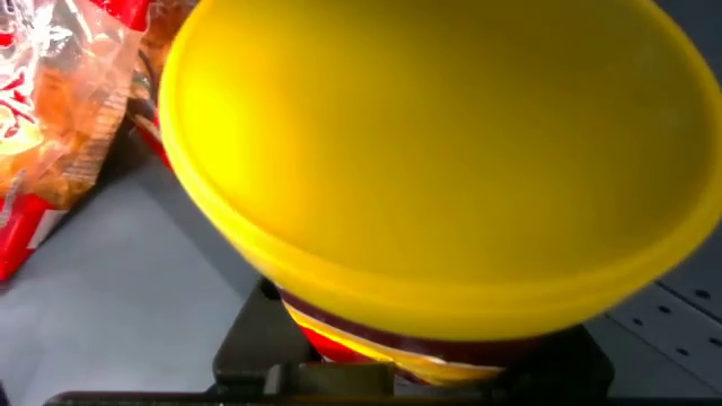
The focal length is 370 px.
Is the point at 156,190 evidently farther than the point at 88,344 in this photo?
Yes

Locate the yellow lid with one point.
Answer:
(440,147)

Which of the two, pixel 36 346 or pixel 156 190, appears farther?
pixel 156 190

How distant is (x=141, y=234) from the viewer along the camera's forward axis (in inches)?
10.96

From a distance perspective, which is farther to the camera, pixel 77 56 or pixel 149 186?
pixel 149 186

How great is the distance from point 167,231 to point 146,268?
31 millimetres

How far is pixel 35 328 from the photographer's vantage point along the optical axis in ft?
0.782

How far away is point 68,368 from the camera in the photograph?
0.224 metres

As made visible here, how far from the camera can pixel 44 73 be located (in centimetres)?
22.8

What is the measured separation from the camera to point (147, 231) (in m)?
0.279

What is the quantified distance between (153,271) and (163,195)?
0.068 metres

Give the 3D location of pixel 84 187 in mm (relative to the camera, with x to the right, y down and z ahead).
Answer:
(-211, -13, 284)

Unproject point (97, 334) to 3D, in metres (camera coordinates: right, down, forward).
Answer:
(-0.166, 0.082, 0.236)

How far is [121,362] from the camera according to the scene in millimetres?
226

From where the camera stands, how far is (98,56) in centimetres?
22.6

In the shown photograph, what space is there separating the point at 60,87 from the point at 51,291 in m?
0.136

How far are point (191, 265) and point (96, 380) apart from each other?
0.271ft

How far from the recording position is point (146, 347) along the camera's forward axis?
0.756 feet
